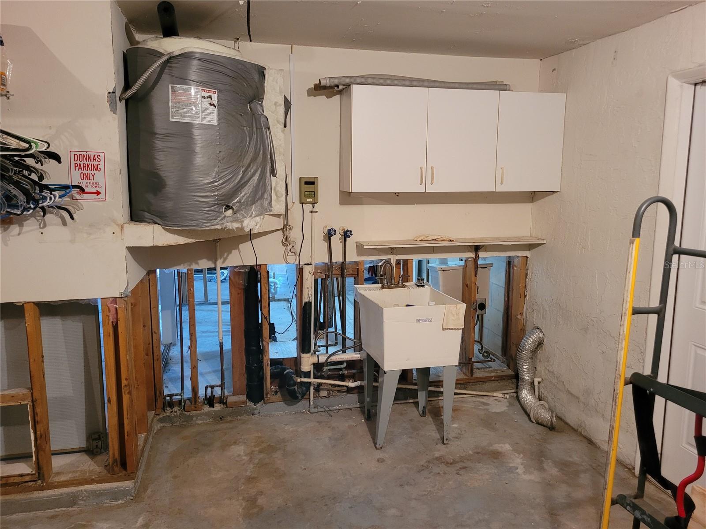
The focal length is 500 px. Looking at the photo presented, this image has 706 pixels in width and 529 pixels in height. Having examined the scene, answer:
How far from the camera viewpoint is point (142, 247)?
2828mm

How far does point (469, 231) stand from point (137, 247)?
218 cm

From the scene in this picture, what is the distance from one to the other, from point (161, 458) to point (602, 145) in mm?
3123

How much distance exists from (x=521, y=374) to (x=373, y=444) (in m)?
1.22

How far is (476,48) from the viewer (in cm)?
314

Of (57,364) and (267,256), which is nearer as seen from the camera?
(57,364)

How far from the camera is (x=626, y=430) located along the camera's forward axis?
2.79 metres

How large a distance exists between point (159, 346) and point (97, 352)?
648mm

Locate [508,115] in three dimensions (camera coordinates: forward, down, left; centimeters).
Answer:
(316, -94, -98)

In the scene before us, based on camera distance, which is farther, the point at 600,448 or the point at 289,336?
the point at 289,336

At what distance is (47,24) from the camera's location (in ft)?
6.97

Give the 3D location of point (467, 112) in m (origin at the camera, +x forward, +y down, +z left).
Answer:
(3.09, -0.94, -0.71)

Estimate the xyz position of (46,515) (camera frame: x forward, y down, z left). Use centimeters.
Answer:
(238, 119, 145)

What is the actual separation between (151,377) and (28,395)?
2.85 ft

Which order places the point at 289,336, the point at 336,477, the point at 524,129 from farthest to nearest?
the point at 289,336
the point at 524,129
the point at 336,477

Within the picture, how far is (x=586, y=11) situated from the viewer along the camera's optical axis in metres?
2.41

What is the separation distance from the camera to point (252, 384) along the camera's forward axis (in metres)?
3.31

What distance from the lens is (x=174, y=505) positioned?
8.07 feet

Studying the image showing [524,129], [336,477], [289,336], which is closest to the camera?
[336,477]

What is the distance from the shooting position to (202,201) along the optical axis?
235 cm

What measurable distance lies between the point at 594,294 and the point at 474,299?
33.5 inches

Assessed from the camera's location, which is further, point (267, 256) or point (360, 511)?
point (267, 256)

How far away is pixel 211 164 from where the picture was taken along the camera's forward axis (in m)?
2.35
